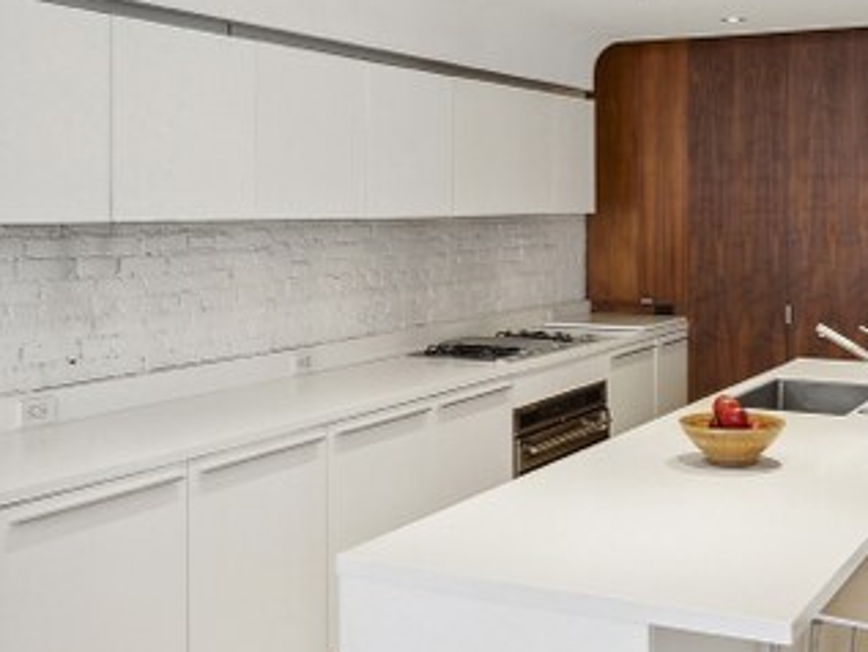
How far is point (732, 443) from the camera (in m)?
3.062
